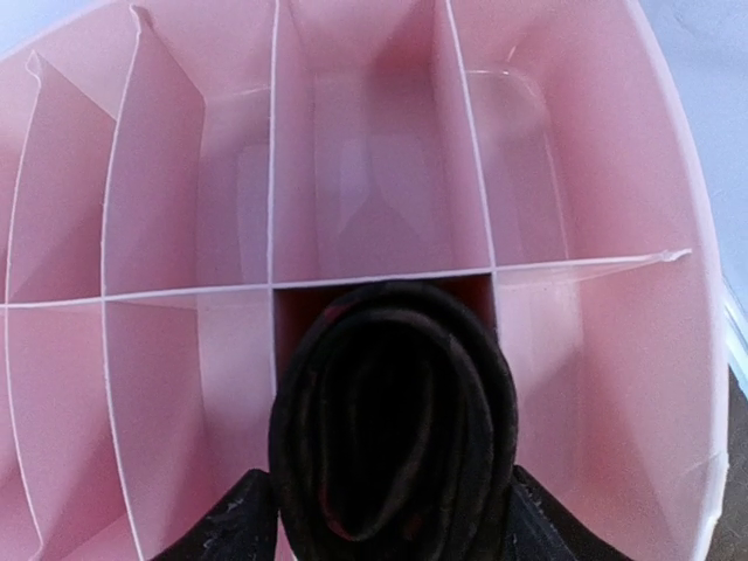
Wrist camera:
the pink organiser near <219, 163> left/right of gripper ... left
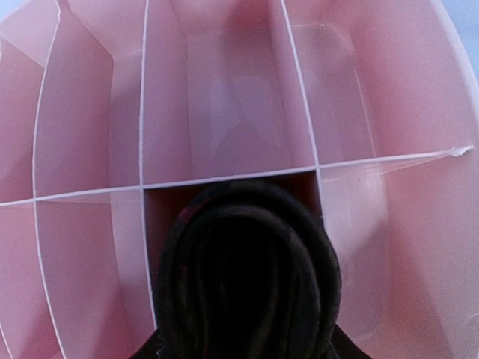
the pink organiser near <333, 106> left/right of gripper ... right
